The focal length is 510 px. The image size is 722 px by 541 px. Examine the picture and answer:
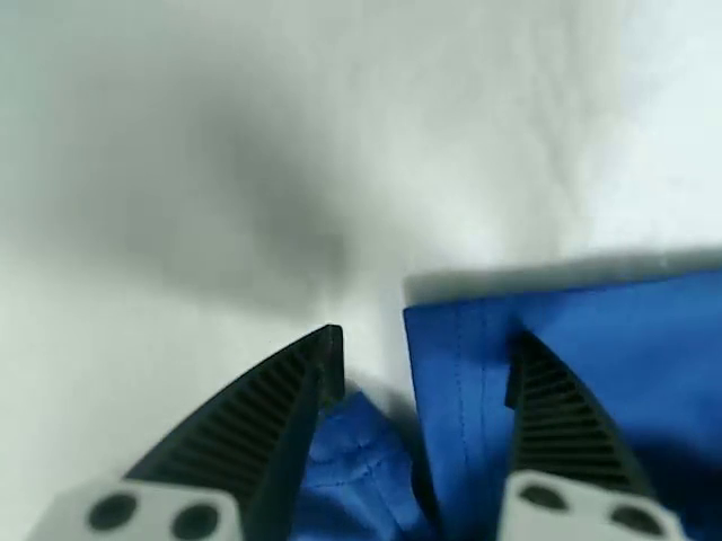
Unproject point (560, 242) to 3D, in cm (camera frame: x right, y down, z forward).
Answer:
(4.9, -0.7, 13.3)

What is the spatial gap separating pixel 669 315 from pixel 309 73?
0.11 meters

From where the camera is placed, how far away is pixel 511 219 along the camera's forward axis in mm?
130

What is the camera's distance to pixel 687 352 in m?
0.15

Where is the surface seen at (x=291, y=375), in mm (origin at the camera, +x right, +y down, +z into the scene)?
(-18, 23, 113)

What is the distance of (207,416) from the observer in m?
0.10

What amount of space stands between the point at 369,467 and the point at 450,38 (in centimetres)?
12.2

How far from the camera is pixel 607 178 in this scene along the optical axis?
12.3 centimetres

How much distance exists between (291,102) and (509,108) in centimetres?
5.0

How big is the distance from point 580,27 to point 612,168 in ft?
0.11

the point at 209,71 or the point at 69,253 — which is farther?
the point at 69,253

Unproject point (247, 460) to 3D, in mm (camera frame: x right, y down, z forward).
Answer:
(-22, 33, 88)

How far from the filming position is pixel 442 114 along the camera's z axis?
0.12m

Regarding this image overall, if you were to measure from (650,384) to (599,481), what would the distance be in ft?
0.27

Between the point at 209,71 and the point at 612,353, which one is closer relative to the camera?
the point at 209,71

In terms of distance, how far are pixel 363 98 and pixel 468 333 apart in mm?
66

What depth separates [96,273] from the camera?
0.476 feet

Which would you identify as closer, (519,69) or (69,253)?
(519,69)

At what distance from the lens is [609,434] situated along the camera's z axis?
0.09m

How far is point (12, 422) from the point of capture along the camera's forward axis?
0.18 m

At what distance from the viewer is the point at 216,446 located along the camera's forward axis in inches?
3.56
